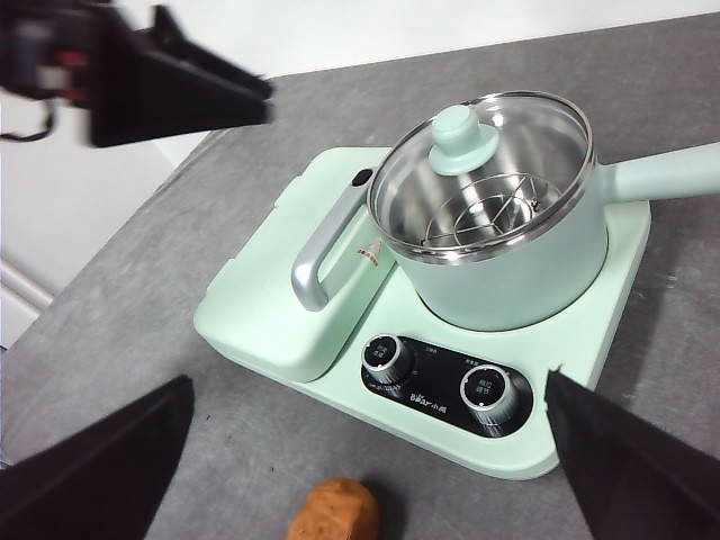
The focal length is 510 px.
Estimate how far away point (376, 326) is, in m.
0.418
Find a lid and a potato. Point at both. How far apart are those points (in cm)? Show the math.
Lid: pixel (478, 169), depth ≈ 35.2 cm
Potato: pixel (334, 512), depth ≈ 34.3 cm
Gap in the image plane ≈ 25.4 cm
Depth gap = 35.2 - 34.3 = 0.9 cm
Straight-line distance = √(gap in the image plane² + depth gap²) = √(25.4² + 0.9²) = 25.4 cm
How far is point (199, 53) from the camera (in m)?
0.284
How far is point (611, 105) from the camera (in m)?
0.547
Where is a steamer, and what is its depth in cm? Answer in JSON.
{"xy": [506, 241], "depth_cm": 30.1}
